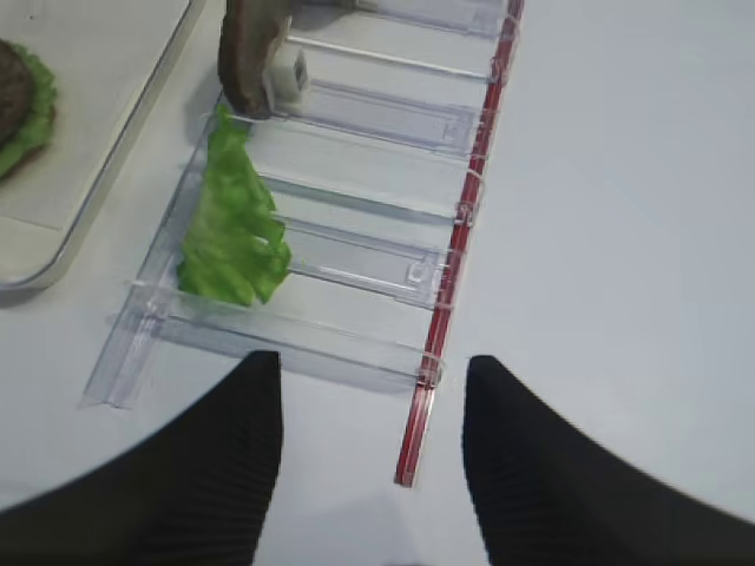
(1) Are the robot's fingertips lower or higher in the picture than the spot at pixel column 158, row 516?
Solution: Higher
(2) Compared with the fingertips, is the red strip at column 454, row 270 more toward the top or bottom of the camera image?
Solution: Top
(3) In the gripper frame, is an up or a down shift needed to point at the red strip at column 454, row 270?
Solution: Down
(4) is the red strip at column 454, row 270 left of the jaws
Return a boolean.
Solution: False
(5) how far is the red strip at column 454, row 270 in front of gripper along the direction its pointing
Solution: Approximately 8.9 inches
